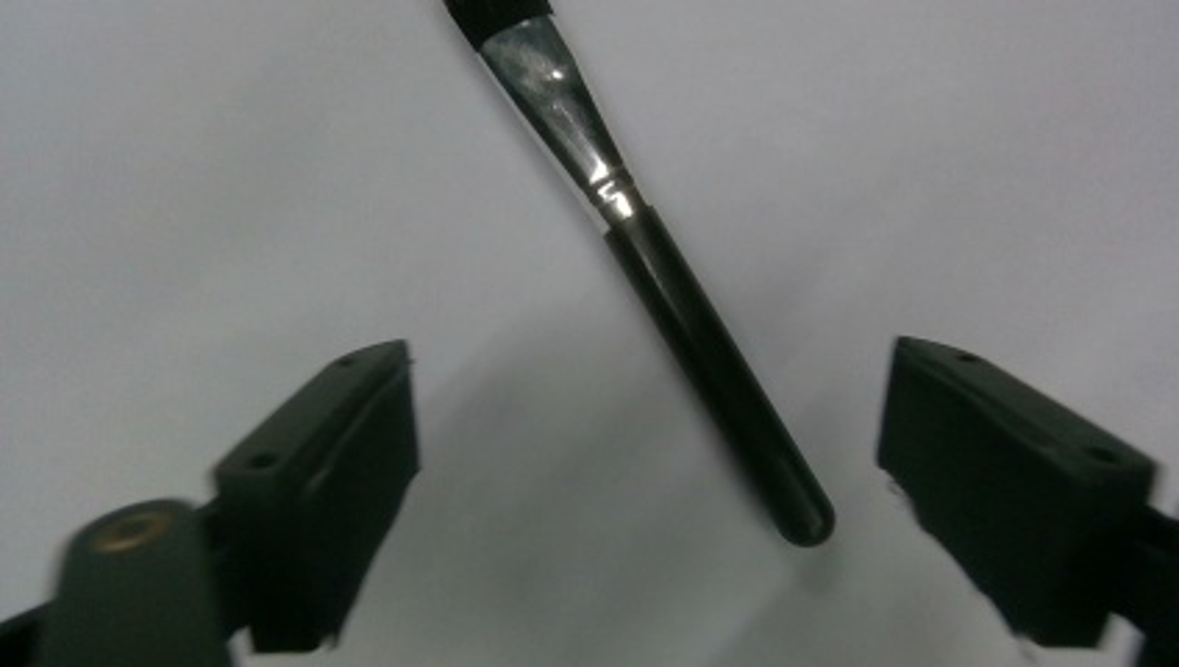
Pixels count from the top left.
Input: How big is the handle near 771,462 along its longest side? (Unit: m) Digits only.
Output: 0.075
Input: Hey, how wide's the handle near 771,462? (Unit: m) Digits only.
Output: 0.011
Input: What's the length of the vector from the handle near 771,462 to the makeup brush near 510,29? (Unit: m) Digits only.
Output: 0.103
